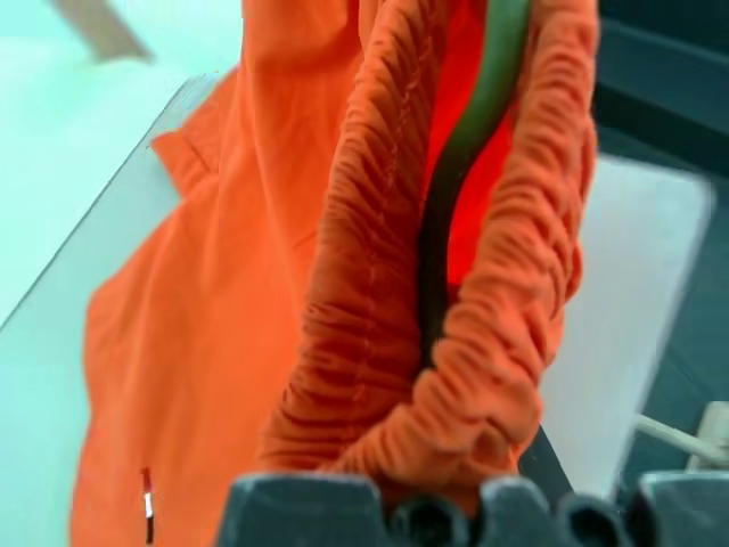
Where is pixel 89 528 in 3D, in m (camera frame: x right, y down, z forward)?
(-0.155, 0.148, 0.257)

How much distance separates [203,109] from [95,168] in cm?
14.4

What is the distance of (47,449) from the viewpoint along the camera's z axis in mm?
300

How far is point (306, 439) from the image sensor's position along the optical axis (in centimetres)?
8.9

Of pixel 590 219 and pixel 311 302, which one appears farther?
pixel 590 219

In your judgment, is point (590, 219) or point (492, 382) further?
point (590, 219)

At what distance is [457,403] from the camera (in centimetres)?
7.4

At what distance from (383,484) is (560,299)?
48 millimetres

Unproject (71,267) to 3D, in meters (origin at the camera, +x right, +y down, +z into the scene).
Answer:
(-0.239, -0.004, 0.372)

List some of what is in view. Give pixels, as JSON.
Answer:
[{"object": "wire hanger", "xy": [478, 127]}]

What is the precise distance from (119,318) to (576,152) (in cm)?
29.1

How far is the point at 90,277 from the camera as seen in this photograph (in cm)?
35.8

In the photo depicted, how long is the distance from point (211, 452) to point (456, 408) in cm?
20.6

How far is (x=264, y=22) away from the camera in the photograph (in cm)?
20.5

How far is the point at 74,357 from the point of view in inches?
12.88

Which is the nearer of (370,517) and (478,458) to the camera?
(370,517)

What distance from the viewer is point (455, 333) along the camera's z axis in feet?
0.27

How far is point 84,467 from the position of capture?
27.8 cm
